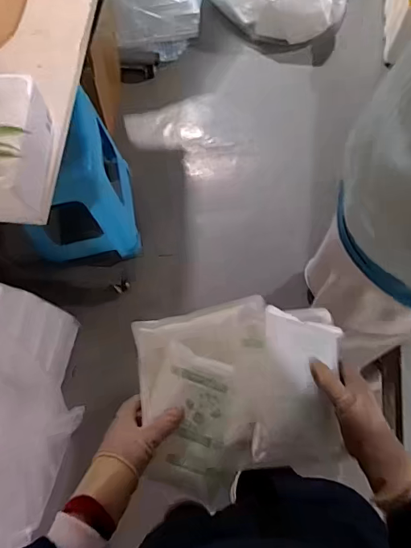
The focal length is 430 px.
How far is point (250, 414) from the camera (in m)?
0.50
